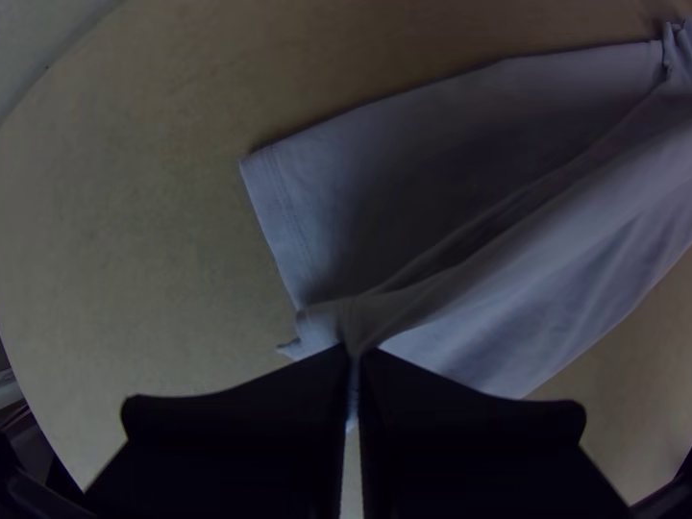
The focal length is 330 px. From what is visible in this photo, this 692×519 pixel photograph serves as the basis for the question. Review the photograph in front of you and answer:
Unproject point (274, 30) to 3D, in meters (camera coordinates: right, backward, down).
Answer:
(-0.047, -0.173, -0.148)

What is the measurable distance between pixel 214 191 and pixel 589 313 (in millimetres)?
244

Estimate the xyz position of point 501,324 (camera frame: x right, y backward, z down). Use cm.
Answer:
(8.7, -16.9, 3.6)

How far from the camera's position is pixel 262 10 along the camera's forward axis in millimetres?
173

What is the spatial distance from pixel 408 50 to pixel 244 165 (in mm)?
122

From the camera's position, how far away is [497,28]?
17.5 centimetres

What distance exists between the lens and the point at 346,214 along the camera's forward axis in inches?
6.62

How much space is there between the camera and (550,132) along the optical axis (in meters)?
0.167

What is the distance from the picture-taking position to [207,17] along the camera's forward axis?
17.2 centimetres

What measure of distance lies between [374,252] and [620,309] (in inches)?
7.32

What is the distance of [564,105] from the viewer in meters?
0.168

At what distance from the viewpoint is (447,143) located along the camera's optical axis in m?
0.167

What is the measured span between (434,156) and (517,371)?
0.447 feet

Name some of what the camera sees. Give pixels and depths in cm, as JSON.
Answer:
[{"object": "shirt", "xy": [527, 232], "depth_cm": 15.8}]

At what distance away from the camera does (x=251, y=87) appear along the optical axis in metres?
0.173
